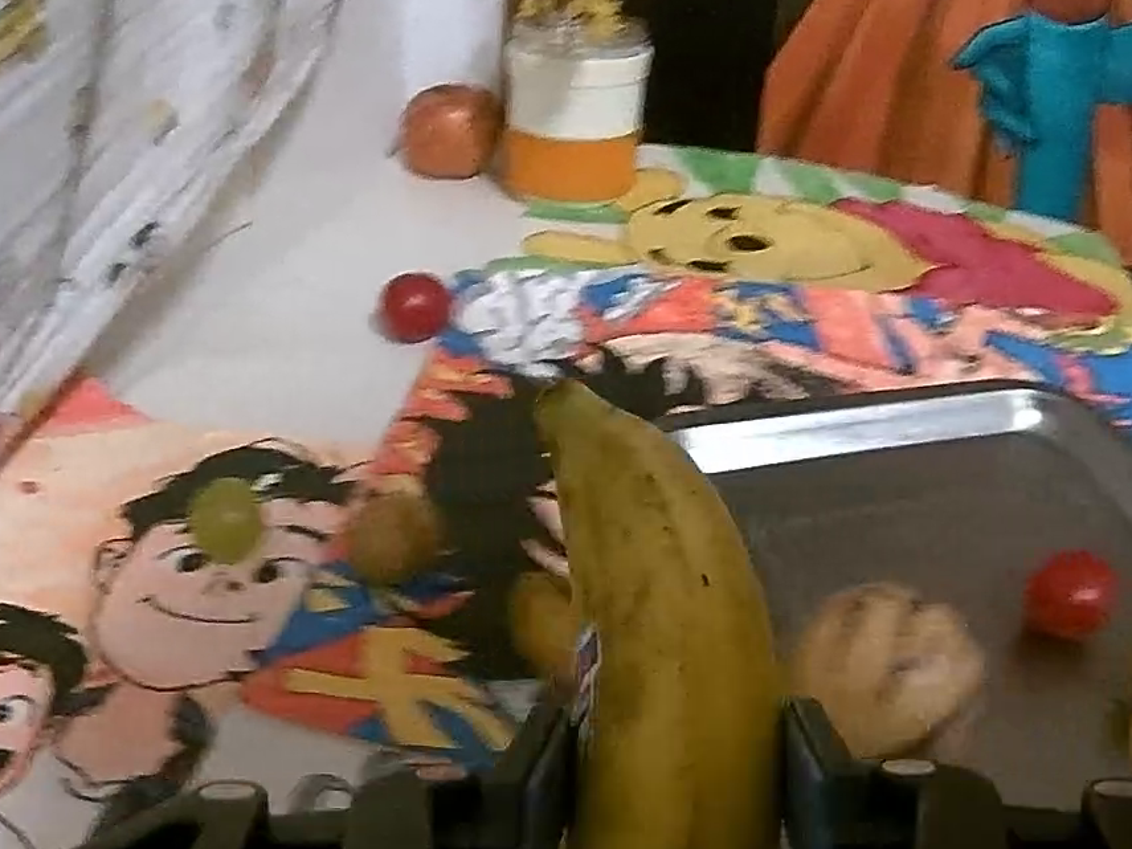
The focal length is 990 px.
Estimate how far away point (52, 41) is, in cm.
24.4
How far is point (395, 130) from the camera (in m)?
0.615
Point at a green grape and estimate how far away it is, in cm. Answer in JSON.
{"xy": [227, 517], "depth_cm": 28.8}
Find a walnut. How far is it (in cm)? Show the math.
Pixel: (886, 665)
Endpoints: (826, 599), (949, 728)
Span in the image = √((949 − 826)² + (728 − 599)²) = 178 px
Real span ≈ 4.3 cm
Depth = focal length × real span ÷ span in the image = 990 × 4.3 ÷ 178 = 23.9 cm
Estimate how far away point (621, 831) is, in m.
0.119
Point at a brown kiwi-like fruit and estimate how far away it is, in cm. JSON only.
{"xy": [389, 531], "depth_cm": 28.2}
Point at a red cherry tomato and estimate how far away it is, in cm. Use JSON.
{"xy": [1071, 595], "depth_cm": 28.2}
